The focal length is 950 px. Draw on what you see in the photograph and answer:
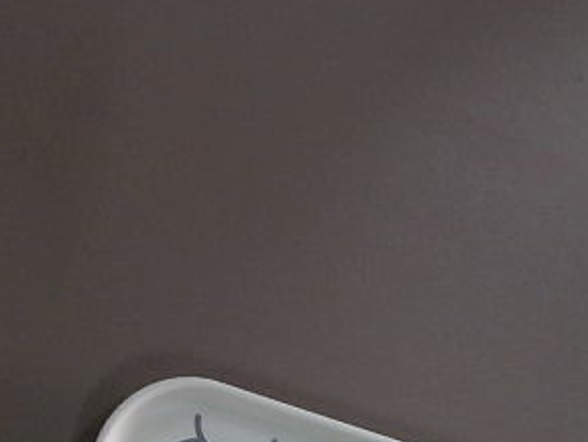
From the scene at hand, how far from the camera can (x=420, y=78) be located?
38.9 centimetres

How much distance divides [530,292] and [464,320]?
0.030 meters

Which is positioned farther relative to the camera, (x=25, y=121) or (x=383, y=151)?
(x=383, y=151)

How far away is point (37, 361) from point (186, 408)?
0.055 m

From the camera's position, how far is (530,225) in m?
0.388

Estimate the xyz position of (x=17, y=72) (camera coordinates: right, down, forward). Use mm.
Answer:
(-101, -54, 345)

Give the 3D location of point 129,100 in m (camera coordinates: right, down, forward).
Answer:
(-0.061, -0.044, 0.354)

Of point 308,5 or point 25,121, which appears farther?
point 308,5

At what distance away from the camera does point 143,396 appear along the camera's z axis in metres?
0.318

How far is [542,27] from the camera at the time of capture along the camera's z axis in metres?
0.410

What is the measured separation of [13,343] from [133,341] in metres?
0.042

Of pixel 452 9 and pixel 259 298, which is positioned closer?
pixel 259 298

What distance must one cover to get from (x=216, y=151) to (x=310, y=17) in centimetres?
6.8

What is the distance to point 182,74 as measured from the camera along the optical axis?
362 millimetres

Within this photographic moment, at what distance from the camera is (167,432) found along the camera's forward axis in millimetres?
326

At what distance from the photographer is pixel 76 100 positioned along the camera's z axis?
34.8cm

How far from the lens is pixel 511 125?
0.395 m

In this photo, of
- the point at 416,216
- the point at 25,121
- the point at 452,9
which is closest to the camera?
the point at 25,121

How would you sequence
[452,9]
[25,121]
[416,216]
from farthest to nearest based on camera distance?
[452,9] > [416,216] > [25,121]

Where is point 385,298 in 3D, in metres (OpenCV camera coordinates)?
(0.035, 0.030, 0.363)

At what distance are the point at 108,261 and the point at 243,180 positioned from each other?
6.0cm

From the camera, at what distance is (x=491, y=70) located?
1.308 ft

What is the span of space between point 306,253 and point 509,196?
0.290 feet
